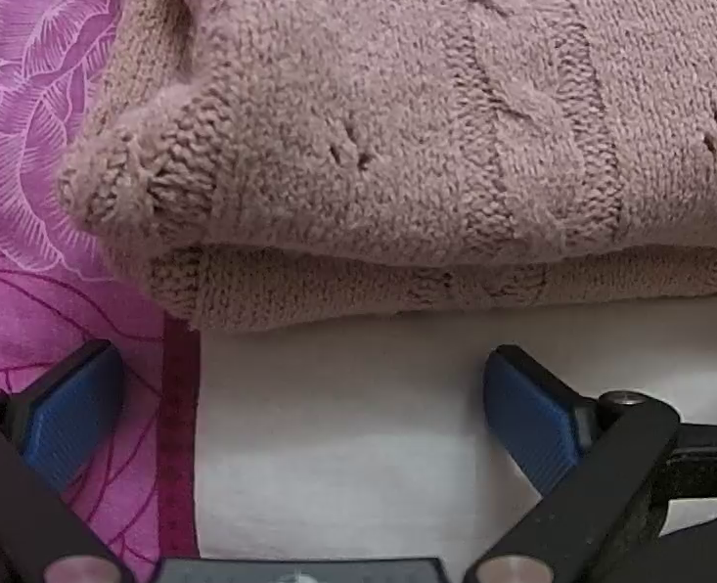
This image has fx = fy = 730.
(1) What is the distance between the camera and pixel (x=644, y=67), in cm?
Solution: 13.1 centimetres
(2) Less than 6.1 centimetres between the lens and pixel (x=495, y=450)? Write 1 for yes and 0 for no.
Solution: 0
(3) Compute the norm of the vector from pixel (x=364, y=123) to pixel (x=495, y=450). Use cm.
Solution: 7.2 centimetres
